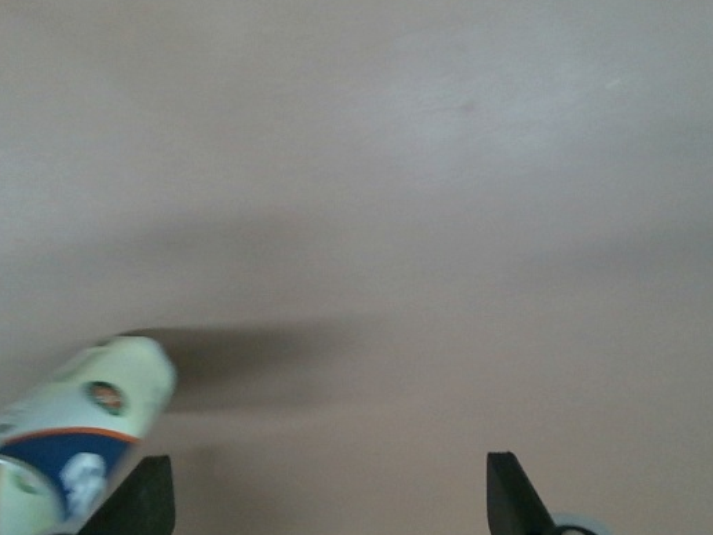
Find the depth of the spot at (624, 459). (Unit: inches)
Answer: 19.6
Find the depth of the spot at (477, 168). (Unit: inches)
Answer: 17.4
Find the depth of the spot at (533, 287). (Unit: inches)
Answer: 18.2
Find the depth of the spot at (35, 116). (Unit: inches)
Answer: 16.4
Find the depth of the spot at (468, 13). (Unit: inches)
Answer: 16.6
Find the depth of the spot at (84, 306). (Unit: inches)
Answer: 17.6
Need depth of the spot at (559, 301) from the camera. (Unit: inches)
Answer: 18.4
